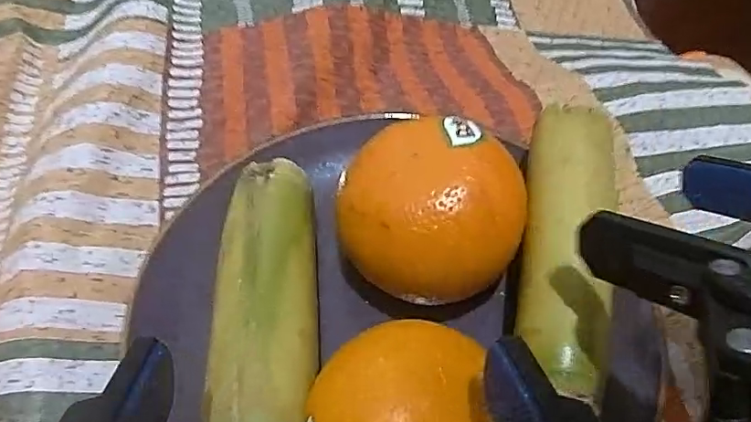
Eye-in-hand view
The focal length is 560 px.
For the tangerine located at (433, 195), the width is 2.5 inches.
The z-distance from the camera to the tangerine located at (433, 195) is 6.9 inches.
